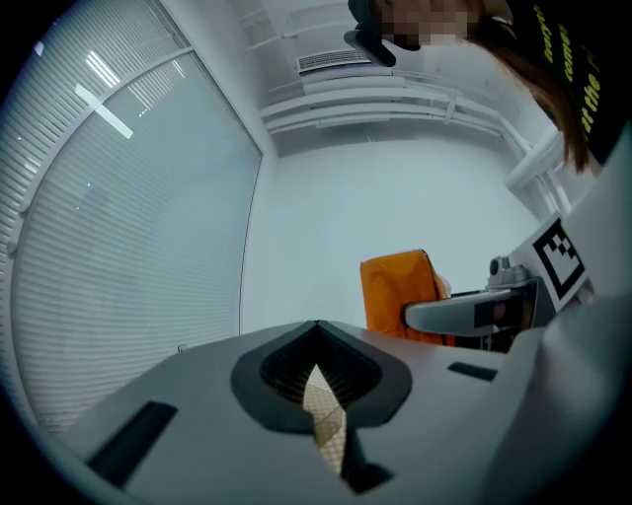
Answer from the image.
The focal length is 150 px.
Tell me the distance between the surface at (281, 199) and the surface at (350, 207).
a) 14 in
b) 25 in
b
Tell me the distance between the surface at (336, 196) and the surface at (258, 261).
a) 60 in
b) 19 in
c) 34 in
c
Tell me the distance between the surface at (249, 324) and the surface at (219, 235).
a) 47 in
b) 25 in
b
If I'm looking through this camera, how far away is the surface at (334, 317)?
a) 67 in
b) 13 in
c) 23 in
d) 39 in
d
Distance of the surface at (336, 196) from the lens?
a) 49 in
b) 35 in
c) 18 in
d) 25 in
a
